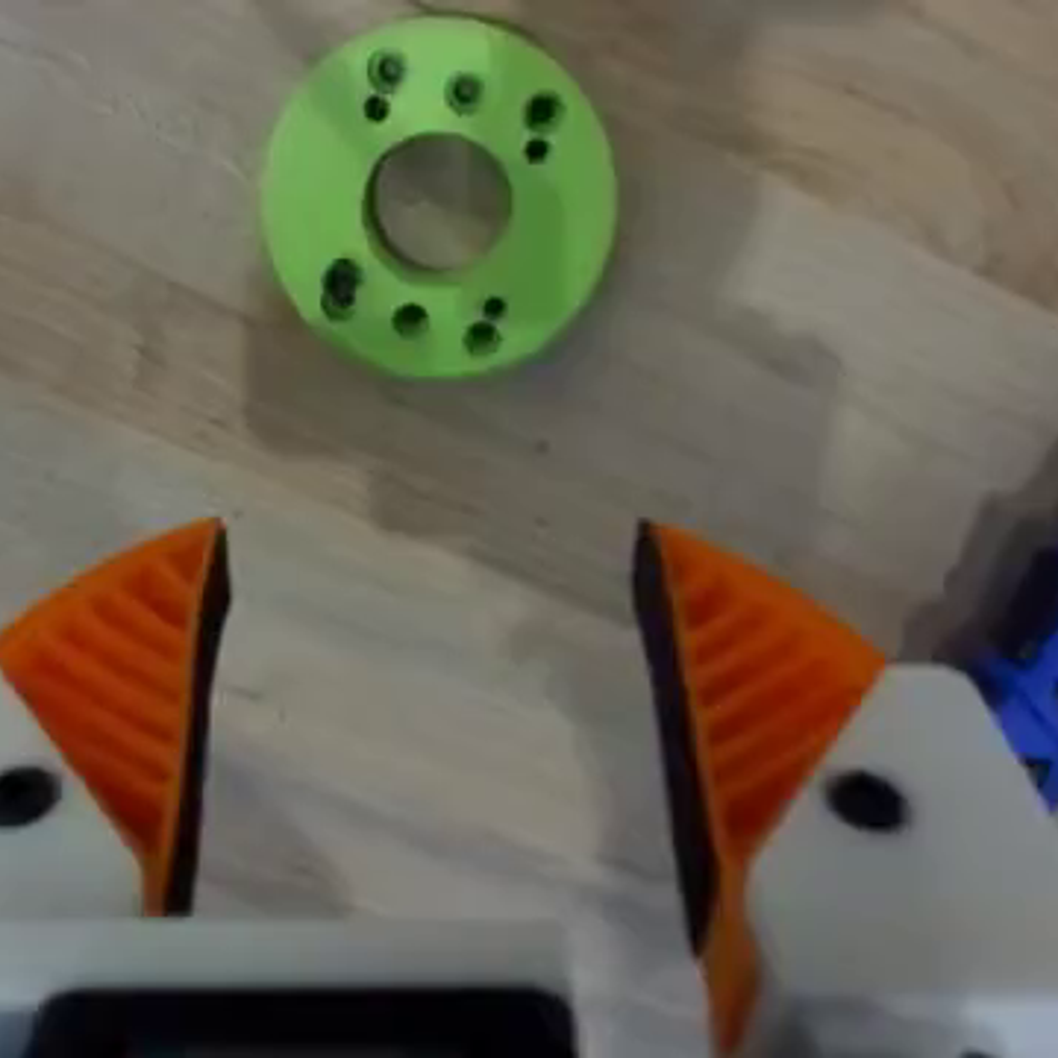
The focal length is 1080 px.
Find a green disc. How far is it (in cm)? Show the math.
Position in the image: (436, 74)
Endpoints: (263, 198), (615, 198)
Size in pixels = 615 - 263 = 352 px
Physical size ~ 8.7 cm
Distance from the camera = focal length * physical size / size in pixels = 1080 * 8.7 / 352 = 26.7 cm
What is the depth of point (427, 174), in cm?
28.0
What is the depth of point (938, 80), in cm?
27.1
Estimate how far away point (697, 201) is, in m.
0.28
